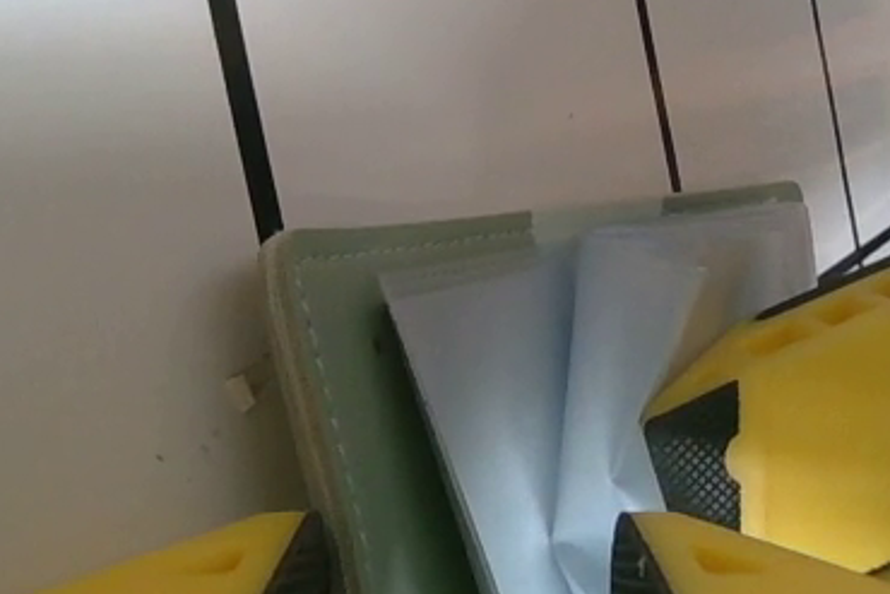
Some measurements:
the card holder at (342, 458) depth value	107 millimetres.
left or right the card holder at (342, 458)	Left.
